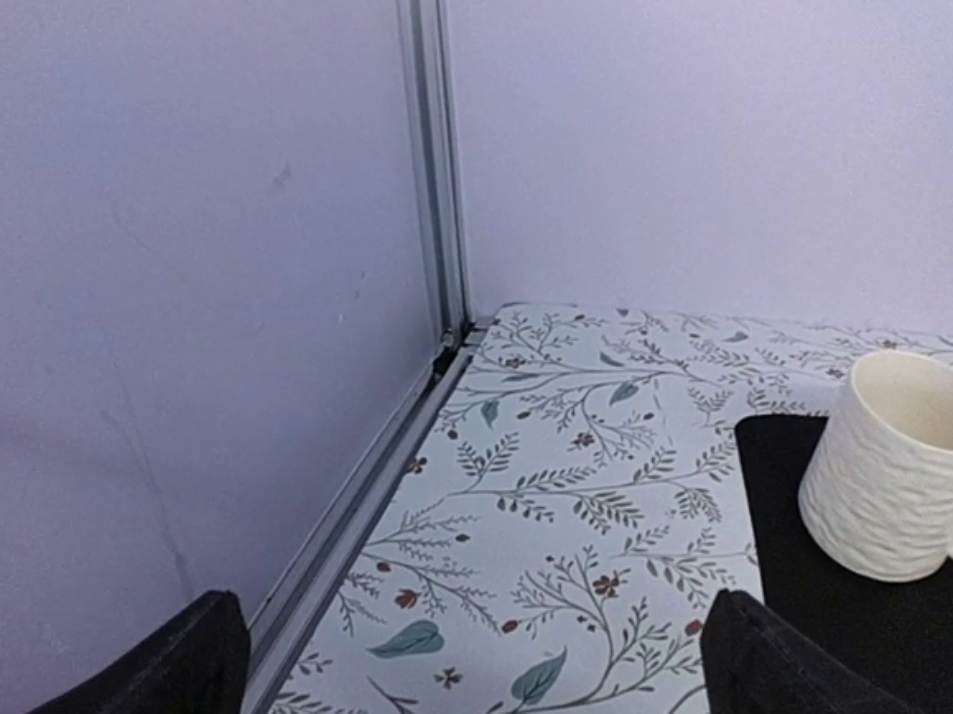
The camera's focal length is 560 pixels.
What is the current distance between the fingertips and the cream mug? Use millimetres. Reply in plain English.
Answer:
The gap is 212 mm.
